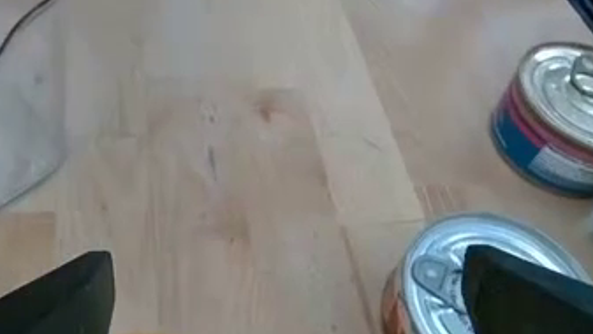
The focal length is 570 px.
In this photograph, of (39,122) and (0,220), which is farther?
(39,122)

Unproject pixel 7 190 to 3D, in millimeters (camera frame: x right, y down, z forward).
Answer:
(-141, 12, 264)

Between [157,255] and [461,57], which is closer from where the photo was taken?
[157,255]

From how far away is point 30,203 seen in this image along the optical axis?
0.26m

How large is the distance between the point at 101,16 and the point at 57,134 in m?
0.10

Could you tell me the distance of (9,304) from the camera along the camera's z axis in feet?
0.25

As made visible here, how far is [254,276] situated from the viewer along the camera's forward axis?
263 millimetres

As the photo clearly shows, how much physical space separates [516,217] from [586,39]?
0.19 m

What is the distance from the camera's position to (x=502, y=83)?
38.4 centimetres

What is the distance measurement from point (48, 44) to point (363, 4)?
216mm

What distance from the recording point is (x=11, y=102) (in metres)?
0.30

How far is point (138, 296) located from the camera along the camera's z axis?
24.6cm

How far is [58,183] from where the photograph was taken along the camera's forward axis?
0.894ft

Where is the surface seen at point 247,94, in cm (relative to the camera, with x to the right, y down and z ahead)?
(-3.0, -4.3, 33.5)

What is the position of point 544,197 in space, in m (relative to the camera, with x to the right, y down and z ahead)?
(0.135, 0.017, 0.329)

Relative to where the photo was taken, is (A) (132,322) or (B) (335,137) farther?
(B) (335,137)

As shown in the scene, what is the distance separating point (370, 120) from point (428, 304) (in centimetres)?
13.4

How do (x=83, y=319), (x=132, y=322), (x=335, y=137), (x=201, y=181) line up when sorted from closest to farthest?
(x=83, y=319), (x=132, y=322), (x=201, y=181), (x=335, y=137)

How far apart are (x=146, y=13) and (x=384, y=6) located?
0.17 m

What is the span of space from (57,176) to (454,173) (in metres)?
0.21

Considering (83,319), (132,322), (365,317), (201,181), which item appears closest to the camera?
(83,319)

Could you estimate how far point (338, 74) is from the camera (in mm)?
360

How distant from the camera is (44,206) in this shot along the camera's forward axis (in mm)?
263
